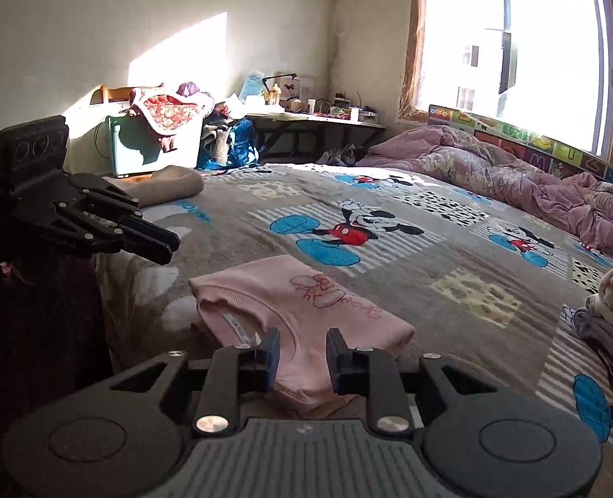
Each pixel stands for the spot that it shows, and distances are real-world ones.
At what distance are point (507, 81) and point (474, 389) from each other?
1.85 m

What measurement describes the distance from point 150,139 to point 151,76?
2.174ft

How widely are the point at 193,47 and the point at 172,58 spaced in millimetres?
188

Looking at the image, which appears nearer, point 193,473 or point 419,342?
point 193,473

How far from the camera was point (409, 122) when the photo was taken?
137.9 centimetres

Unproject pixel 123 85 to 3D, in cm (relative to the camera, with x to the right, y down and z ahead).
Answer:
(-108.7, -99.9, 141.7)

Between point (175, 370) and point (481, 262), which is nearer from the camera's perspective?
point (175, 370)

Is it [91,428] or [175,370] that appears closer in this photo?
[91,428]

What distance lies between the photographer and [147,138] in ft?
4.15

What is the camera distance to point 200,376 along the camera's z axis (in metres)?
0.08

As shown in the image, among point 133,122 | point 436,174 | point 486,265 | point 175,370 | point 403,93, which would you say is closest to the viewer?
point 175,370

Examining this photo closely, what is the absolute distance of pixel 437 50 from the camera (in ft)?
4.79

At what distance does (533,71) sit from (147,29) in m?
2.29

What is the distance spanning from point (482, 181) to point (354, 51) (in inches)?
64.05

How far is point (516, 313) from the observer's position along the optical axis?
0.831 ft

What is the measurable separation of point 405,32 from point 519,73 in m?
0.73

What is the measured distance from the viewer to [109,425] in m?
0.05

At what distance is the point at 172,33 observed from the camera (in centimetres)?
152.7

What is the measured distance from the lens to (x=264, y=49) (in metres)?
1.97

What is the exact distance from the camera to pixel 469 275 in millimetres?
315

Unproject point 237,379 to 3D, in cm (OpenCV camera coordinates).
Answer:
(-1.8, 3.5, 7.5)

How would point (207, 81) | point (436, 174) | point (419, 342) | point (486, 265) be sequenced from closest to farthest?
point (419, 342) < point (486, 265) < point (436, 174) < point (207, 81)

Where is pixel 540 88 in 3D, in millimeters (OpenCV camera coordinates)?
(1237, -865, 1104)
